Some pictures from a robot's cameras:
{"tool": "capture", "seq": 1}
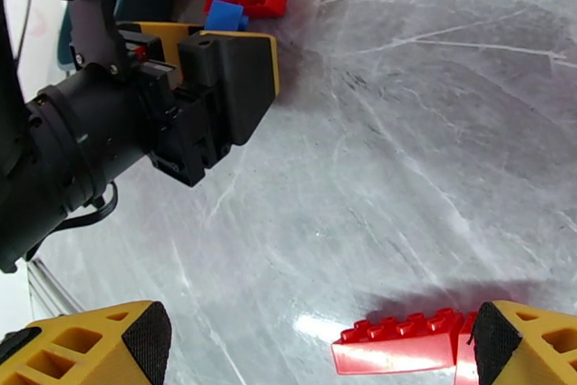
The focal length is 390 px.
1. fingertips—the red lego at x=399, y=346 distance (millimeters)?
89 millimetres.
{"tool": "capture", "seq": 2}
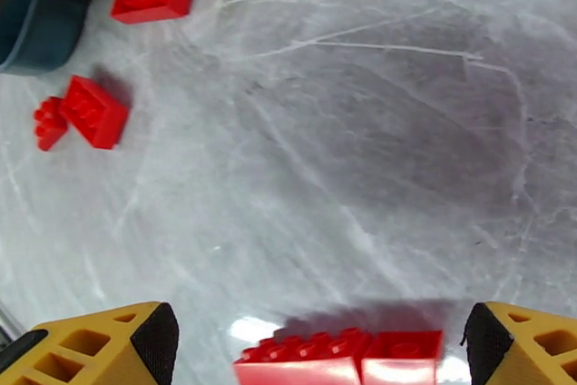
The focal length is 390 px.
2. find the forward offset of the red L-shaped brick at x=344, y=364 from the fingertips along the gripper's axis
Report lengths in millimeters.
22 millimetres.
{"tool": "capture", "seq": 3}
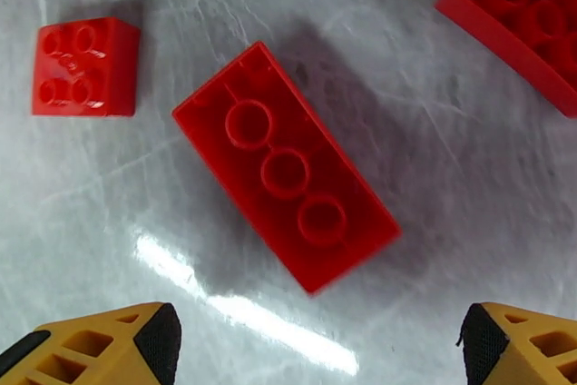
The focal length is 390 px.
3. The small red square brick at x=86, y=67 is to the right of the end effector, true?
No.
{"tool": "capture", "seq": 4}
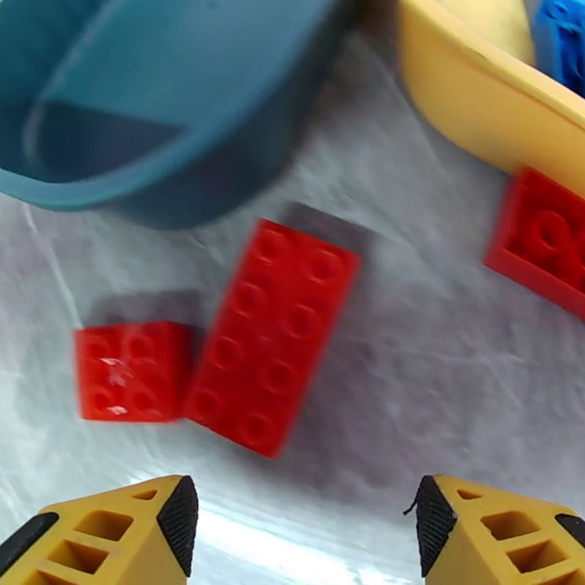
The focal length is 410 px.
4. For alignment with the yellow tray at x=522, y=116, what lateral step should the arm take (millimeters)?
56 millimetres right.
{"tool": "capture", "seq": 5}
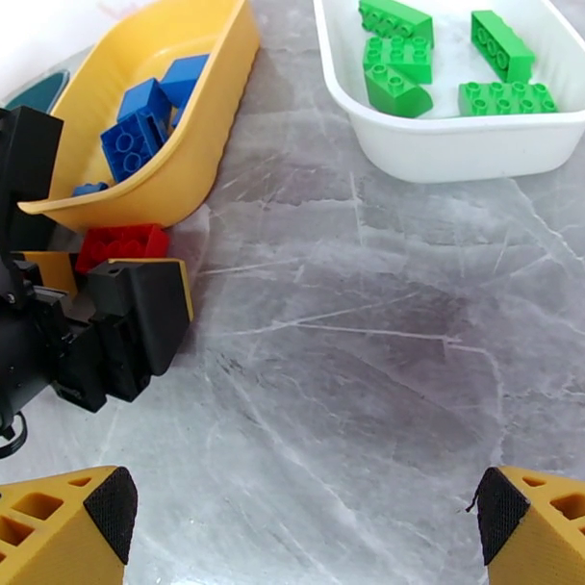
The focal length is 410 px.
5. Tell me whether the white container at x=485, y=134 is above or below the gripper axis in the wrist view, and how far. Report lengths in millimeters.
76 millimetres up.
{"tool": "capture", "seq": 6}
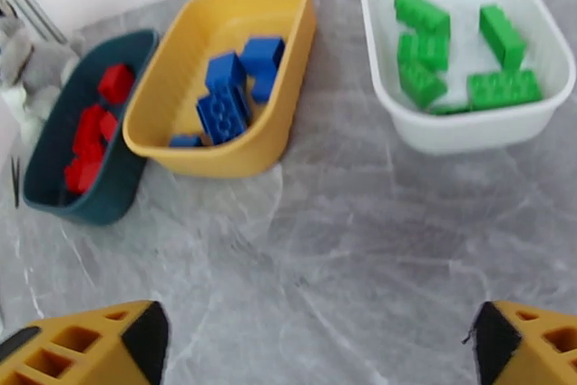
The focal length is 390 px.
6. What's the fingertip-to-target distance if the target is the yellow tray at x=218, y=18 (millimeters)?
432 millimetres.
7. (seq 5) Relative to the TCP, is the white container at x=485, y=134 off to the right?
Yes.
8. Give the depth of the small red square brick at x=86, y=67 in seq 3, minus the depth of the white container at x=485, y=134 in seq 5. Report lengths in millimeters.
-59 millimetres.
